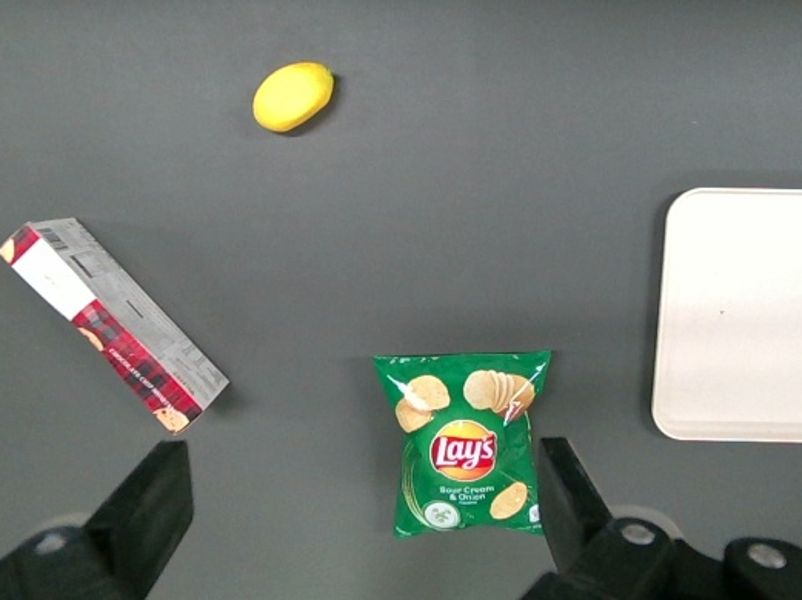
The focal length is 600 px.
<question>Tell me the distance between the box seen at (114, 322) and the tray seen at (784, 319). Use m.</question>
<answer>0.656m</answer>
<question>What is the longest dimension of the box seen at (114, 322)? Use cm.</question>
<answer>23.0cm</answer>
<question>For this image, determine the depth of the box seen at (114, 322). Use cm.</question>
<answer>53.6cm</answer>
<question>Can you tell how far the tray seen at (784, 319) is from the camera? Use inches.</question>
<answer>24.0in</answer>
